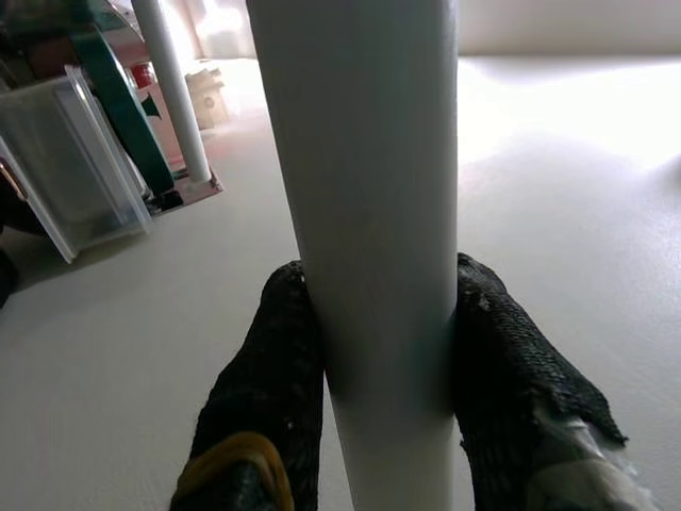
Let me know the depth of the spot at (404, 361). It's 3.0 inches away.
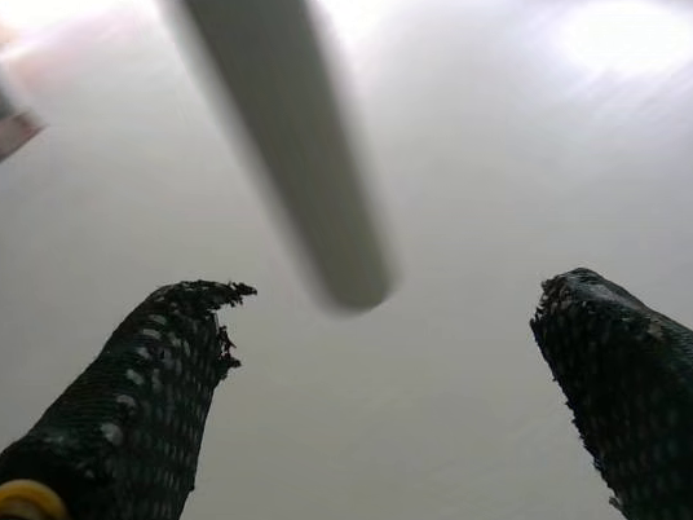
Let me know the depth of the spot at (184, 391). It's 3.0 inches away.
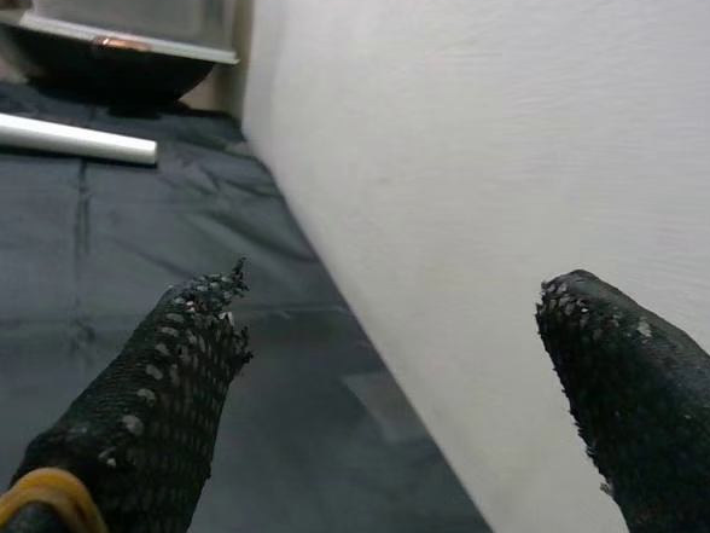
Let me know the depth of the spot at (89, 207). It's 18.7 inches away.
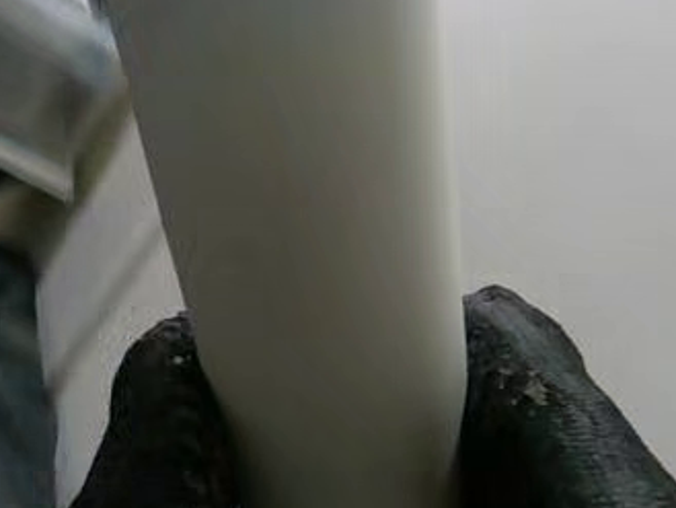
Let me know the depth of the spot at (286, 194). It's 2.6 inches away.
